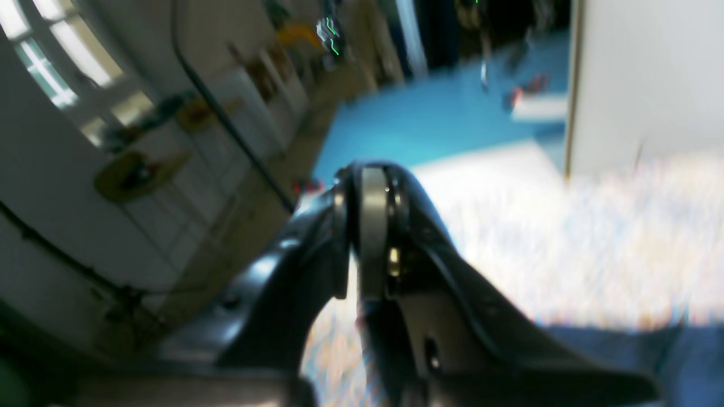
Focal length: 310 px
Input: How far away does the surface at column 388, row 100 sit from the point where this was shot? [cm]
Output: I'd say 136.5 centimeters.
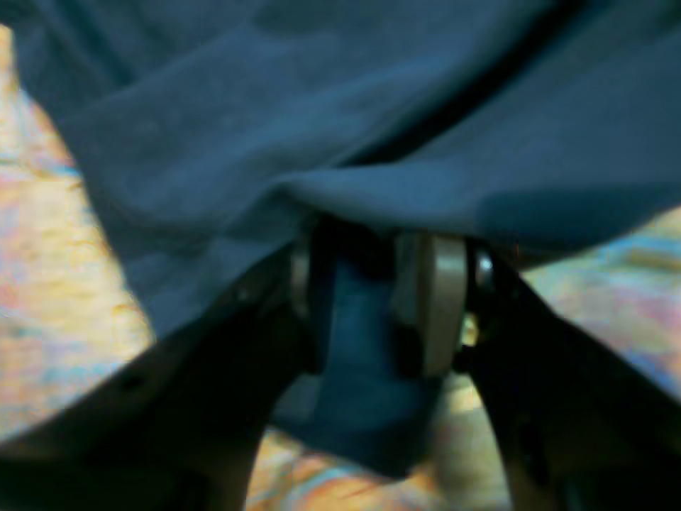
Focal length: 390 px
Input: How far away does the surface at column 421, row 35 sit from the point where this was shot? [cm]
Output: I'd say 10.7 centimeters.
